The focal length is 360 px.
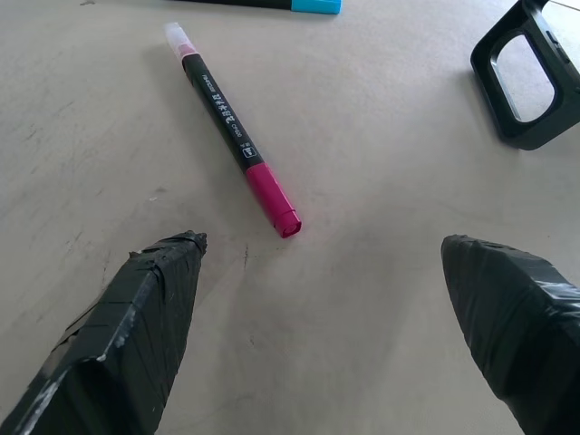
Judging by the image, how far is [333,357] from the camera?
11.7 cm

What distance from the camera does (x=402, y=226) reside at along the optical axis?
5.81 inches

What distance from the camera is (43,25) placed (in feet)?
0.684

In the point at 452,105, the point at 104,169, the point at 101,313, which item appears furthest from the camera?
the point at 452,105

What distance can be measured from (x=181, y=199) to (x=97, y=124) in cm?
6.2

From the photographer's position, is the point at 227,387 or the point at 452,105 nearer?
the point at 227,387

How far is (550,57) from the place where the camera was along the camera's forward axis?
162mm

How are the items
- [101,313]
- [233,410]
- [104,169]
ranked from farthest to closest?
[104,169], [233,410], [101,313]

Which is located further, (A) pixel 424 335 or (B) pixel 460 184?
(B) pixel 460 184

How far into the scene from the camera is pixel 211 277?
0.424 feet

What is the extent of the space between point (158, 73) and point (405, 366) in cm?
18.1

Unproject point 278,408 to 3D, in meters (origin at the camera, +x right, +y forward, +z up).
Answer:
(-0.002, 0.108, -0.058)

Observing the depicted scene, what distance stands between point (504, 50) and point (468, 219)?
0.143 m

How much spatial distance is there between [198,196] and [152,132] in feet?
0.145

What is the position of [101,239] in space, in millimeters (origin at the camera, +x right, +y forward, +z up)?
(-70, 134, -9)

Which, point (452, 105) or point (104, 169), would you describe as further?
point (452, 105)

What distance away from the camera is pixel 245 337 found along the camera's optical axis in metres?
0.119

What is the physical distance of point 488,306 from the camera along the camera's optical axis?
77 mm

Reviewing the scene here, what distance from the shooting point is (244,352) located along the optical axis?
11.6 centimetres

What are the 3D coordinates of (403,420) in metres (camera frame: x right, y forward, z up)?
(0.036, 0.108, -0.062)

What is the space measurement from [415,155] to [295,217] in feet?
0.236

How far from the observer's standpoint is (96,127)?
0.545ft

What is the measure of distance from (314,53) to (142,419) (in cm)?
20.2
